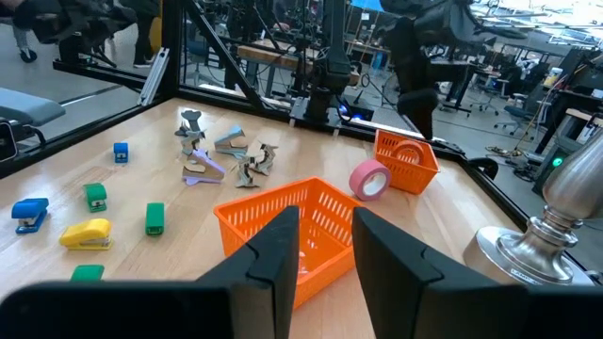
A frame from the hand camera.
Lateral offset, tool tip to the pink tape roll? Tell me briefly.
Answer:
0.095 meters to the right or so.
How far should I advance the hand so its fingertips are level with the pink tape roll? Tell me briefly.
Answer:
About 0.324 meters, forward only.
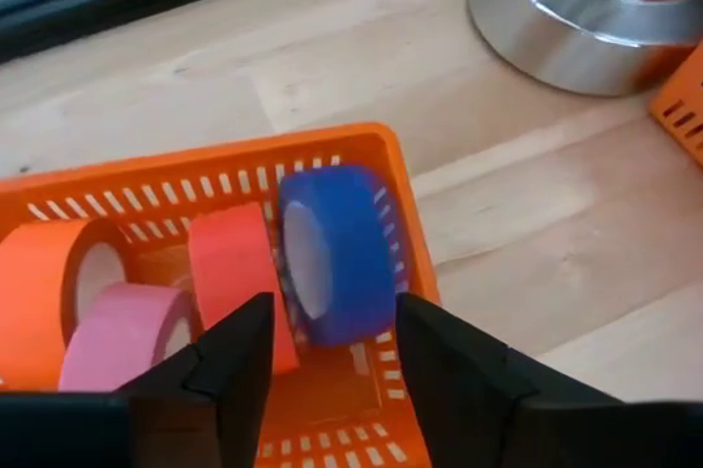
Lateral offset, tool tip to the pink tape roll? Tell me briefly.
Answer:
0.058 meters to the left or so.
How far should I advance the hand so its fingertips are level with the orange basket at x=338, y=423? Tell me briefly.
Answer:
About 0.036 meters, forward only.
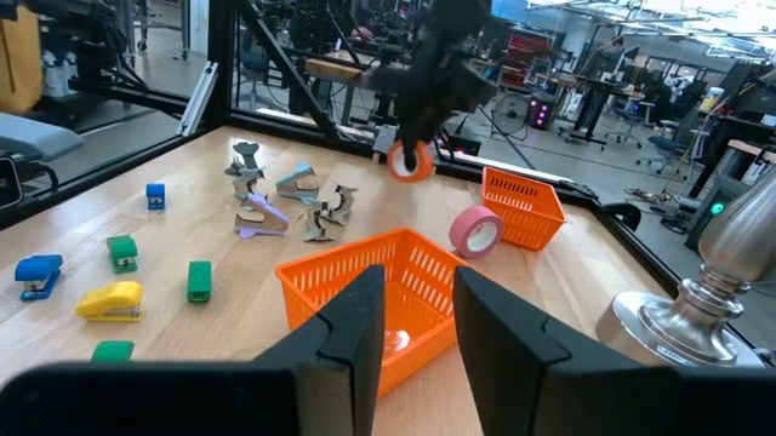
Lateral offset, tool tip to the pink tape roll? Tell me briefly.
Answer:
0.095 meters to the right or so.
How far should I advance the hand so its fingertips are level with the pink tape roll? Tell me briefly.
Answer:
About 0.323 meters, forward only.
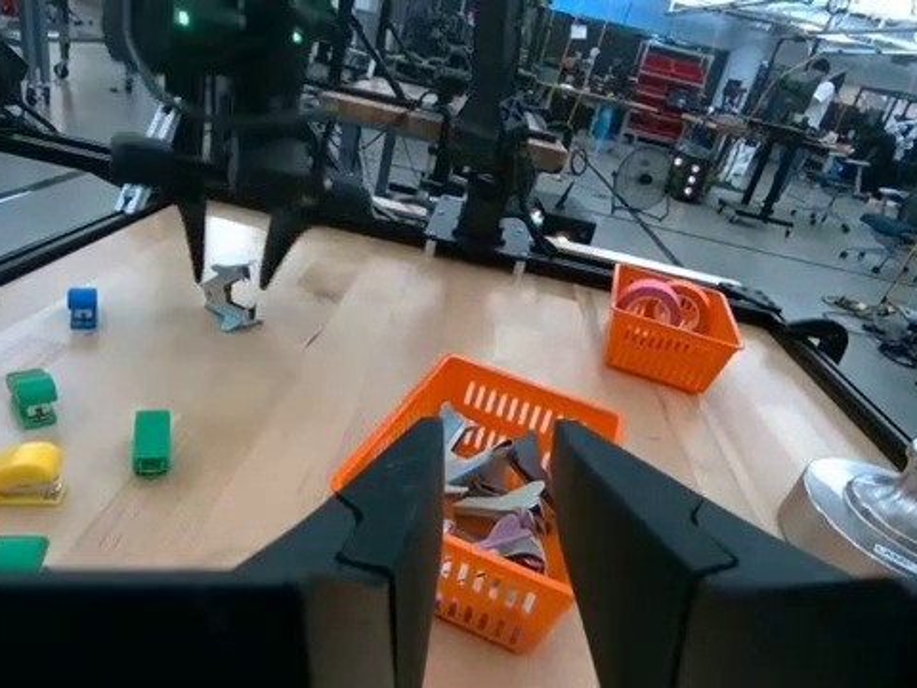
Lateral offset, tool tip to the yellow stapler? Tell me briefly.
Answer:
0.203 meters to the left or so.
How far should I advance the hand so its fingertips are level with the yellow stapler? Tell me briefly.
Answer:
About 0.136 meters, forward only.
